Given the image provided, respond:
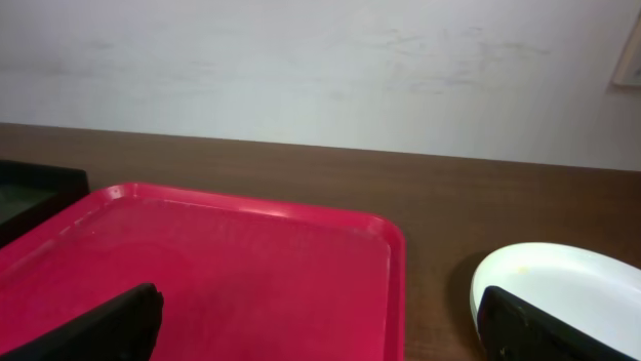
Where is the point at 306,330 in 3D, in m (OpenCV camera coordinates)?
(-0.012, 0.128, 0.284)

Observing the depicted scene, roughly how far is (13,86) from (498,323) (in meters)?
0.966

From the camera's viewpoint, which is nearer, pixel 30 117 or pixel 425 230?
pixel 425 230

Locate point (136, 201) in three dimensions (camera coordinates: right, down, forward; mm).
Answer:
(-255, 29, 457)

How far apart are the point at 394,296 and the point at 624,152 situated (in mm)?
524

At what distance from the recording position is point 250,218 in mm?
425

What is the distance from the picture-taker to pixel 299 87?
596mm

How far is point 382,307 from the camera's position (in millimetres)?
307

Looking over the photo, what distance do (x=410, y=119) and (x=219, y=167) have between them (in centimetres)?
33.9

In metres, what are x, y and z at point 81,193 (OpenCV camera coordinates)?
(-0.313, 0.017, 0.430)

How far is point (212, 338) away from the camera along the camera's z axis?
27.5 cm

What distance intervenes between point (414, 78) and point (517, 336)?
53.1 centimetres

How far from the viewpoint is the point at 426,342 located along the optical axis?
0.277m

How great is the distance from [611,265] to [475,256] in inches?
4.66

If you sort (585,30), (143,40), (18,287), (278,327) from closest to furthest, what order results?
(278,327) < (18,287) < (585,30) < (143,40)

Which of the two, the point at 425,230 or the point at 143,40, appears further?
the point at 143,40

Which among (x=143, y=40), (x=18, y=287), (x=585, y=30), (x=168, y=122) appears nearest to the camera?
(x=18, y=287)

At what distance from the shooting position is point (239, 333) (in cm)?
28.0

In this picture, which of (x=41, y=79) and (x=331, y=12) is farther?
(x=41, y=79)

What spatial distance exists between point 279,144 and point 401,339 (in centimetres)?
45.9

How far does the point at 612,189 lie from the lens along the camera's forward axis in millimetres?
509

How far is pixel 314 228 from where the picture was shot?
41.2cm

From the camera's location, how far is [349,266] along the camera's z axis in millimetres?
354
